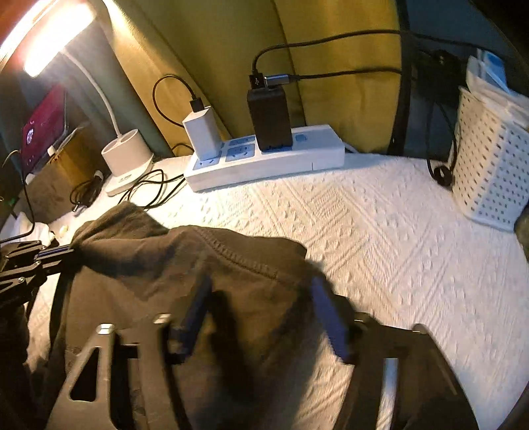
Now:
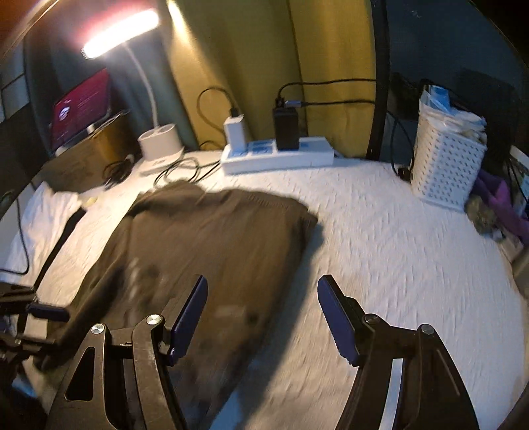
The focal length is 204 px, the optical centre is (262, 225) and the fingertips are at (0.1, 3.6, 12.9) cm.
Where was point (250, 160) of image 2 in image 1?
[223, 170]
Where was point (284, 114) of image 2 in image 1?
[264, 97]
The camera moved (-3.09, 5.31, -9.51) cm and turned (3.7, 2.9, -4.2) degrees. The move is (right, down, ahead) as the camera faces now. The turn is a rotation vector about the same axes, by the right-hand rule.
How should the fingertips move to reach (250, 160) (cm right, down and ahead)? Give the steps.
Match in image 1: (223, 170)
Lens distortion: small
Corrected for the turn = (223, 170) rotated by (-3.7, -2.9, 4.2) degrees = (217, 180)
Parallax in x = 217 − 250 = -33 px
Pixels from centre = 217 − 262 = -45 px
Depth = (focal length × move right − pixels from centre × move ahead) / parallax = (204 × (-3.09) − (-45) × (-9.51)) / (-33) = (-630.36 − 427.95) / (-33) = -1058.31 / (-33) = 32.1 cm
Right of the camera ≈ -2.1 cm
Down from the camera ≈ -10.6 cm
From the fingertips = (right, down, depth) − fingertips = (-2.1, -10.6, 32.1) − (0.1, 3.6, 12.9) = (-2.2, -14.2, 19.2) cm
Between the fingers? no
